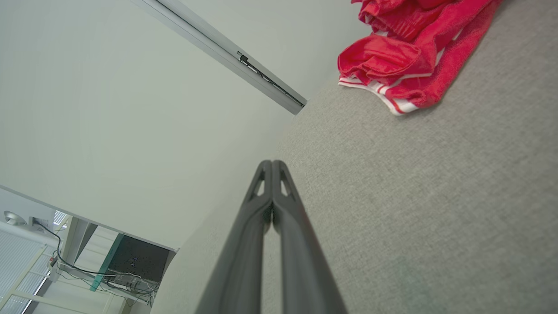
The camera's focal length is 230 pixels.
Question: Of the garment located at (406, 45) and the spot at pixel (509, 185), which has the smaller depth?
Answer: The spot at pixel (509, 185) is nearer the lens.

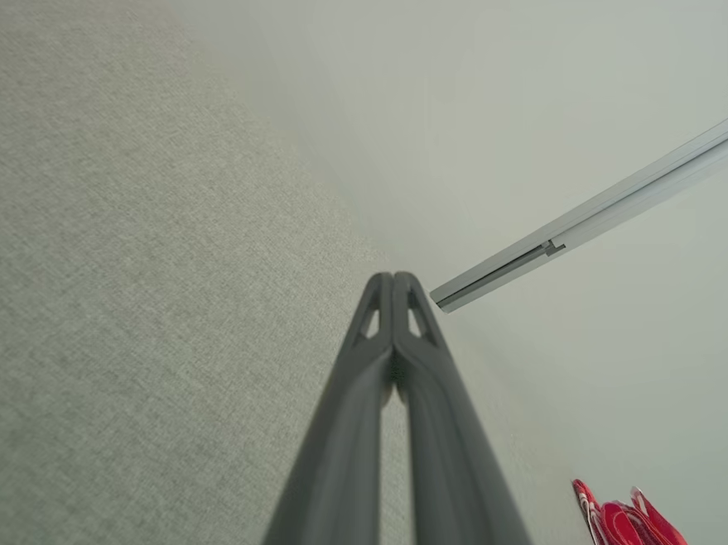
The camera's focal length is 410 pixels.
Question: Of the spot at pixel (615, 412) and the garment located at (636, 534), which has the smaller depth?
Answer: The garment located at (636, 534) is nearer the lens.

